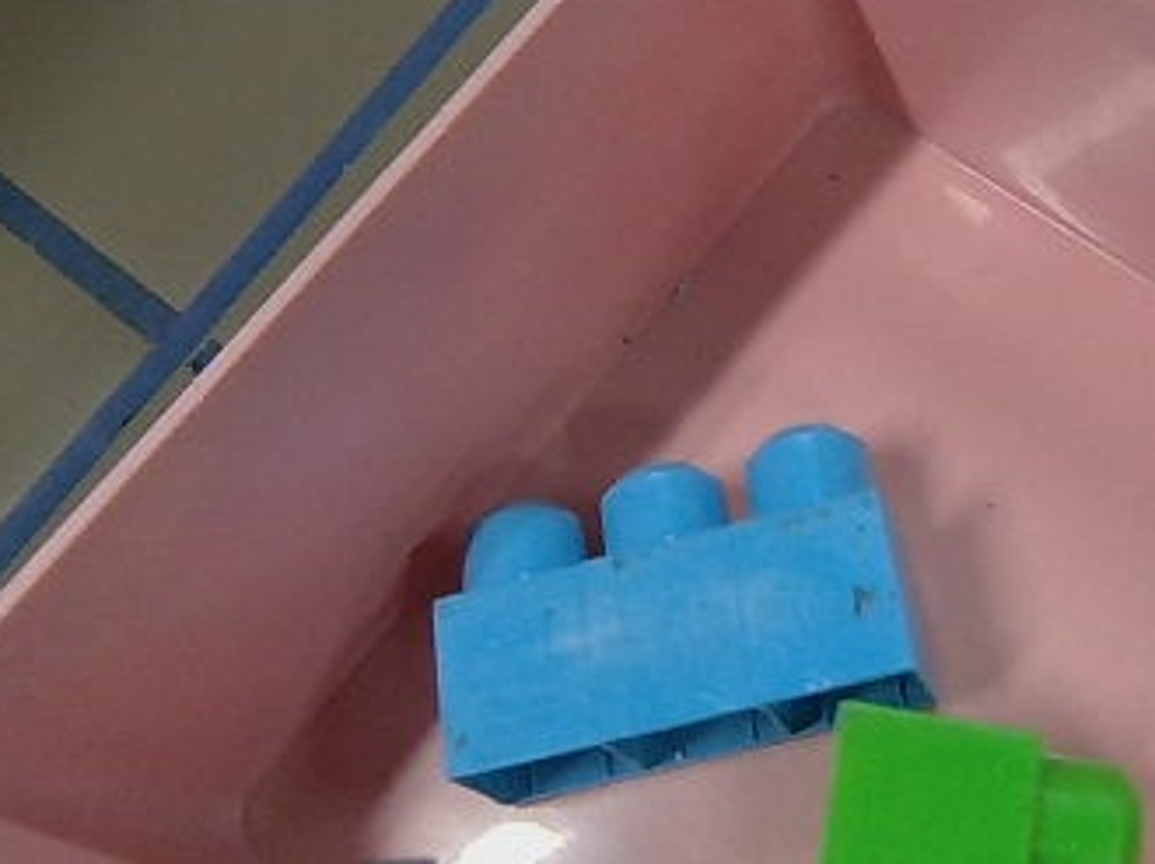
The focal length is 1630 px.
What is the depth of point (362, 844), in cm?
35.1
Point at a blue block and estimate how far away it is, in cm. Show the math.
Location: (715, 634)
Opposite edges: (438, 670), (897, 557)
Span in pixels = sqrt((897 - 438)**2 + (670 - 557)**2) = 473 px
Physical span ~ 9.5 cm
Depth = focal length * physical span / span in pixels = 1630 * 9.5 / 473 = 32.7 cm
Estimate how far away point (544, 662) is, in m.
0.322
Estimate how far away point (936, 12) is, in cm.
33.6
